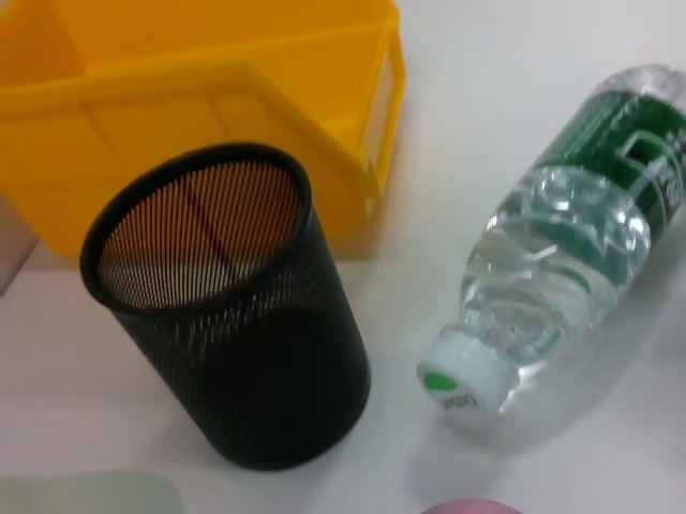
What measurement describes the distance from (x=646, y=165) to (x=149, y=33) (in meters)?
0.295

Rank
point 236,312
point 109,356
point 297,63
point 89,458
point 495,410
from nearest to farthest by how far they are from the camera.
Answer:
1. point 236,312
2. point 495,410
3. point 89,458
4. point 109,356
5. point 297,63

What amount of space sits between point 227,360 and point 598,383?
0.482 ft

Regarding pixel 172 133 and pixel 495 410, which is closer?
pixel 495 410

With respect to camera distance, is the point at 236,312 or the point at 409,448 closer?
the point at 236,312

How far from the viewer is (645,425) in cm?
24.5

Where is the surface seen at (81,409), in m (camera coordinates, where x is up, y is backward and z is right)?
(-0.072, -0.315, -0.121)

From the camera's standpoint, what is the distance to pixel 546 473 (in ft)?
0.792

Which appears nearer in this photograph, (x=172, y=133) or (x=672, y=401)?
(x=672, y=401)

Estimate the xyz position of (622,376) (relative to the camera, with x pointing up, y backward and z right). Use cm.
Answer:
(-4.6, -26.0, 11.3)

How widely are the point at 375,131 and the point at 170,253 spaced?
0.125m

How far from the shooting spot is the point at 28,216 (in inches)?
14.45

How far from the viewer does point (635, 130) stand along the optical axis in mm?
267

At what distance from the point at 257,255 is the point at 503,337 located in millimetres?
105

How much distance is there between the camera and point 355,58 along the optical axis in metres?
0.387

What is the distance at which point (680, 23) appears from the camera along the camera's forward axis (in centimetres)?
41.0

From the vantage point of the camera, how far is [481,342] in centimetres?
23.3

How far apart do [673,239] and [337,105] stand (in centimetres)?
20.7

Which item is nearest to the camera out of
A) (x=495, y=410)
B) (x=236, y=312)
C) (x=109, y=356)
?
(x=236, y=312)

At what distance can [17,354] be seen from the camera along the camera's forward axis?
352mm

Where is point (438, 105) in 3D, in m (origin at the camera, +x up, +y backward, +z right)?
(0.098, -0.414, 0.065)

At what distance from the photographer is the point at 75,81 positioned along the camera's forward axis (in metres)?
0.283

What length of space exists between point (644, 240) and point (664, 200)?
0.019 m
